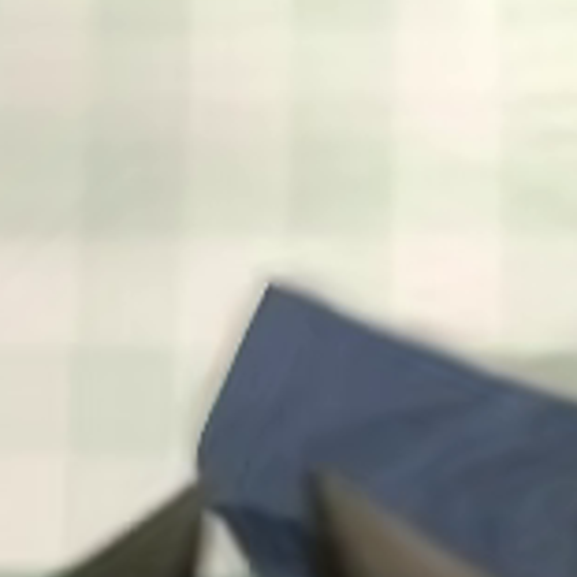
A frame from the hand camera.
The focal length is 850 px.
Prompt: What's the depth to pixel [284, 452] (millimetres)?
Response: 299 millimetres

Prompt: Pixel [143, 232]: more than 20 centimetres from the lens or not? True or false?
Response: true

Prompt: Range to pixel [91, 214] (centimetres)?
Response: 32.9 centimetres

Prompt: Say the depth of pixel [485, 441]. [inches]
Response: 11.6 inches

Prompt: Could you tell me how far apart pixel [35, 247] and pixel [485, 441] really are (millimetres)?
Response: 182 millimetres

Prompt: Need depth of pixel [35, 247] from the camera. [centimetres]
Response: 32.7 centimetres

